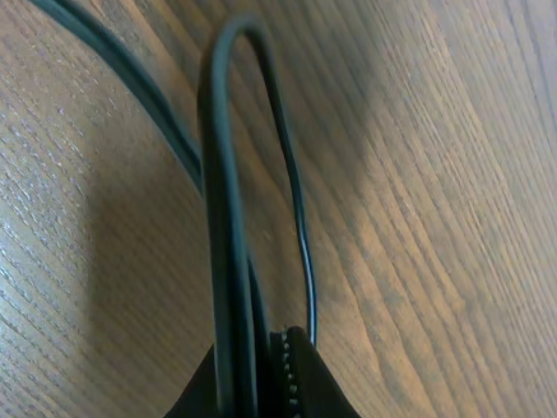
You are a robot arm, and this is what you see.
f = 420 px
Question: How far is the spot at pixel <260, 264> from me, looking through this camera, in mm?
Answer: It's 177 millimetres away.

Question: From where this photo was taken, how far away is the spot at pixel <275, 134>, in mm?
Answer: About 174 millimetres.

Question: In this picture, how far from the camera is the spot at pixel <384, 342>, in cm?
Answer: Roughly 22 centimetres.

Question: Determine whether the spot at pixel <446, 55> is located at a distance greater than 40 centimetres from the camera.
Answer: no

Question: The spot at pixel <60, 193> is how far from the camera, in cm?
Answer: It's roughly 14 centimetres from the lens.

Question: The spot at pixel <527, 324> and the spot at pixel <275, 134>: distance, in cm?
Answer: Approximately 22 centimetres.

